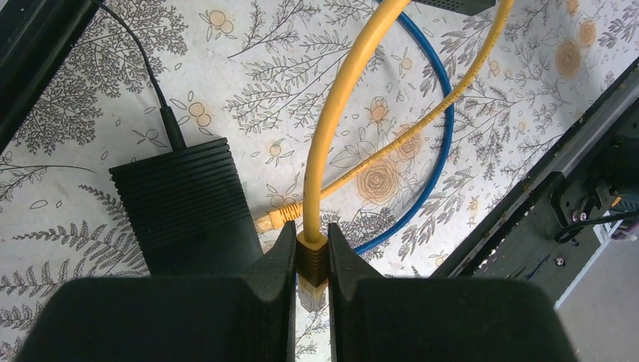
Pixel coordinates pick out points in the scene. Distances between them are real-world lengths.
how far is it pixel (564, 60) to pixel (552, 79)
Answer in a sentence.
Between pixel (564, 60) and pixel (552, 79), the distance is 1.1 in.
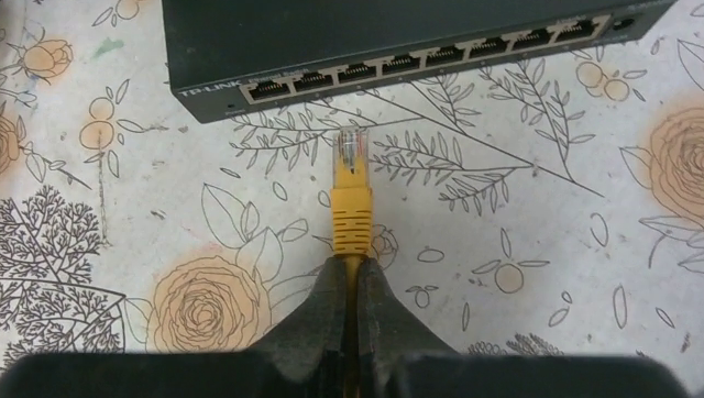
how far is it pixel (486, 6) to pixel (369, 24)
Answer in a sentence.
Between pixel (486, 6) and pixel (369, 24), the distance is 1.4 in.
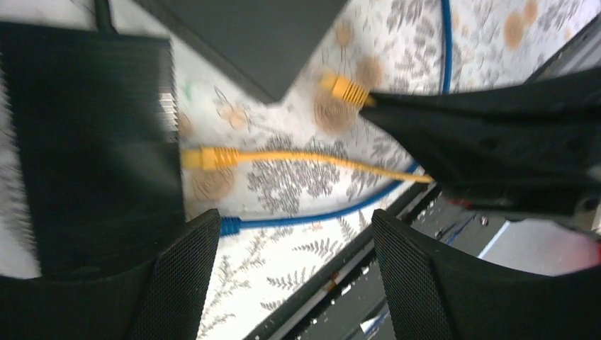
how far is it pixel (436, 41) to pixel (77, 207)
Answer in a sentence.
Between pixel (436, 41) and pixel (77, 207), the distance is 11.8 in.
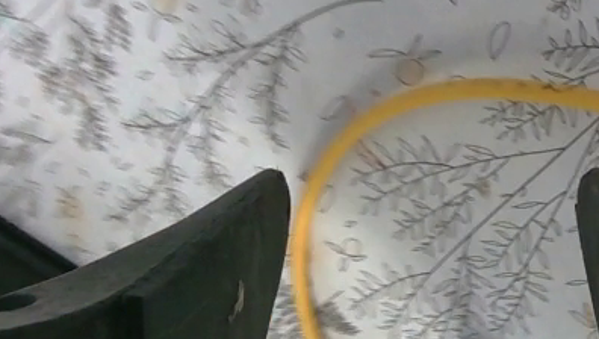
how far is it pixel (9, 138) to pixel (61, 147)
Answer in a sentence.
Between pixel (9, 138) and pixel (61, 147), the distance is 1.0 in.
